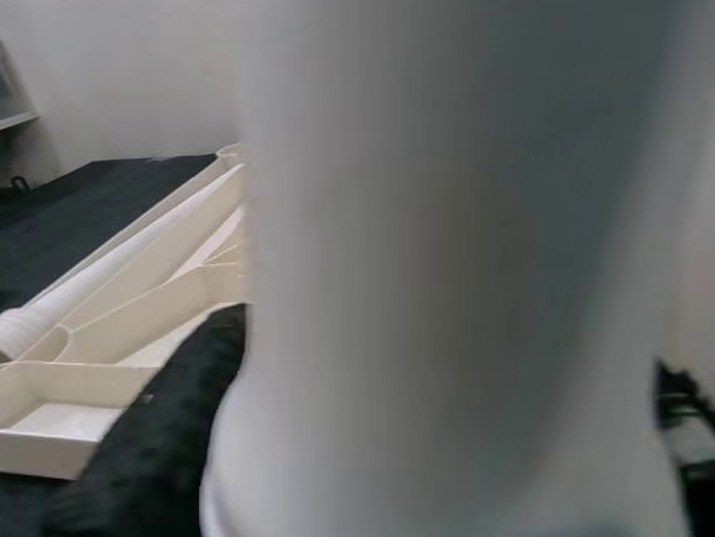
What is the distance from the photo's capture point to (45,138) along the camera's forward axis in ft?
3.049

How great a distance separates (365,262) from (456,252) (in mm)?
11

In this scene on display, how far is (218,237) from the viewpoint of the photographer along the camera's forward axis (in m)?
0.493

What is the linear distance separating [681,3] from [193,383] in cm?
12.8

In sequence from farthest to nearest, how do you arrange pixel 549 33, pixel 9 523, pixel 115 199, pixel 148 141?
pixel 148 141, pixel 115 199, pixel 9 523, pixel 549 33

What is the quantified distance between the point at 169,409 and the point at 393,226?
0.038m

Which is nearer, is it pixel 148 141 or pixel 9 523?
pixel 9 523

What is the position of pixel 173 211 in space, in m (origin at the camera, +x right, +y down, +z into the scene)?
(-0.193, -0.059, 0.514)

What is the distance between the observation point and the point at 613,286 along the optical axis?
0.071m

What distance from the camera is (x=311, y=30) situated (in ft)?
0.304

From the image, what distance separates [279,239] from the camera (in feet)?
0.234

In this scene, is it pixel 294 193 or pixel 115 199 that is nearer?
pixel 294 193

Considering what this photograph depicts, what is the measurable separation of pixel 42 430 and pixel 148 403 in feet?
0.964

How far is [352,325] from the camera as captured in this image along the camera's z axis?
62mm

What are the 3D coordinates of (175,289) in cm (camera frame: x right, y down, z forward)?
(-14.3, 1.6, 38.4)

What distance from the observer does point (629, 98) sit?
0.064 metres

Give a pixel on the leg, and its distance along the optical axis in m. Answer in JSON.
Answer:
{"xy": [450, 287], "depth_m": 0.059}

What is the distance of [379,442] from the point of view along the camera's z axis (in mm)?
60
